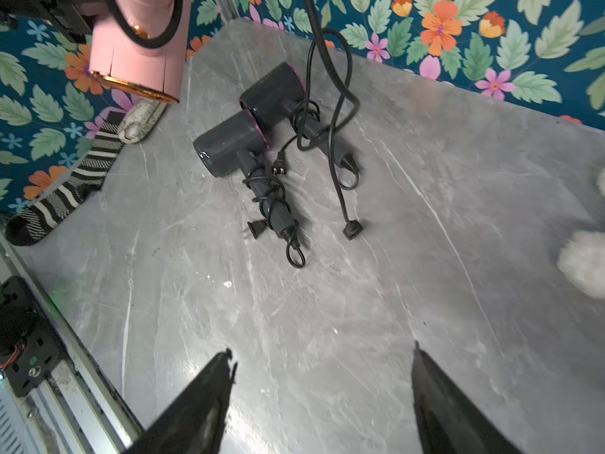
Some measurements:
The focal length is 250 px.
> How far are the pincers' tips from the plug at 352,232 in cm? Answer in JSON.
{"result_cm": 30.1}
